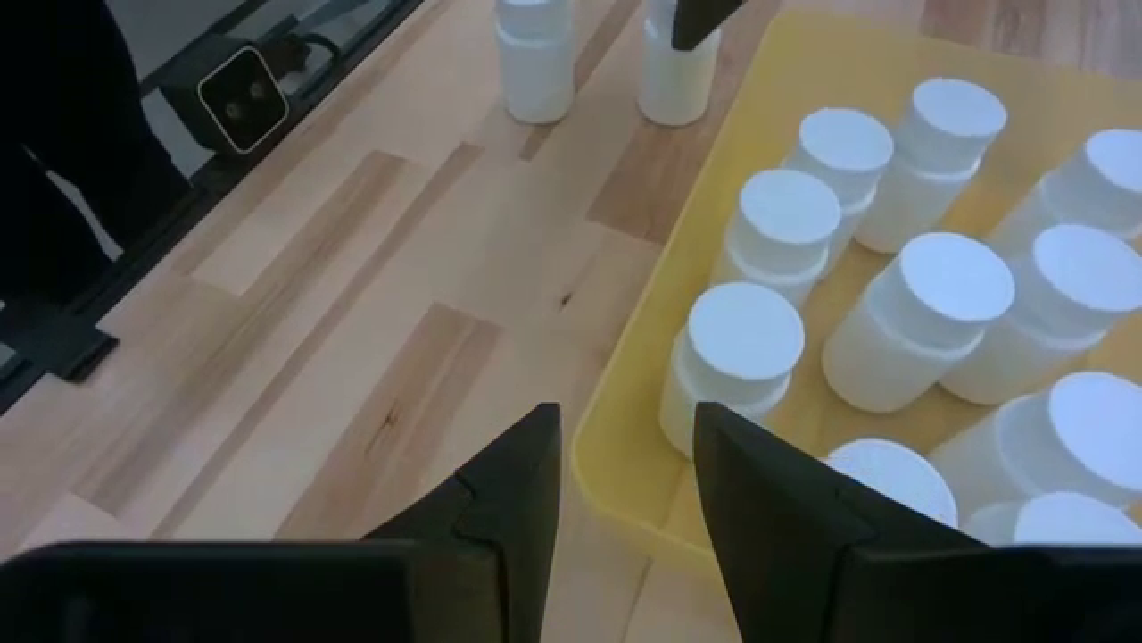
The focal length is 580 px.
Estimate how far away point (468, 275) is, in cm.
27.9
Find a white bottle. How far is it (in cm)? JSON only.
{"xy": [930, 304], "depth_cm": 18.1}
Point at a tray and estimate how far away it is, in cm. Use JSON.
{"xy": [830, 61], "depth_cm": 27.7}
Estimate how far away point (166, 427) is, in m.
0.242
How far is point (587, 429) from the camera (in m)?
0.169
